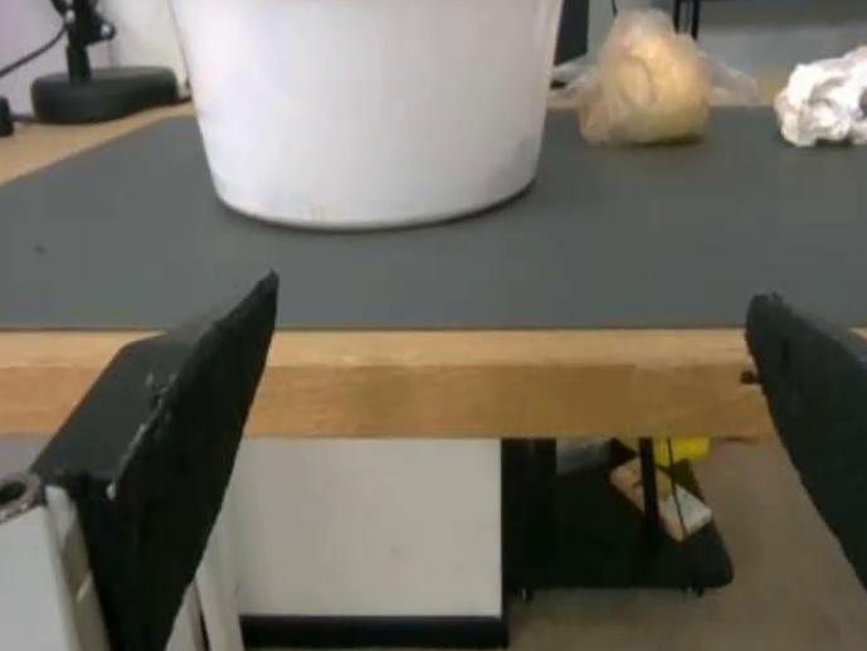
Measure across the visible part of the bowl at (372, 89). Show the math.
Real size ≈ 18.4 cm
Edge pixels: (193, 97), (549, 82)
Size in the image = √((549 − 193)² + (97 − 82)²) = 356 px
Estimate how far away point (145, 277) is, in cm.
26.5
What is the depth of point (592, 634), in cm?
113.8
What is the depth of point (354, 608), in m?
1.122
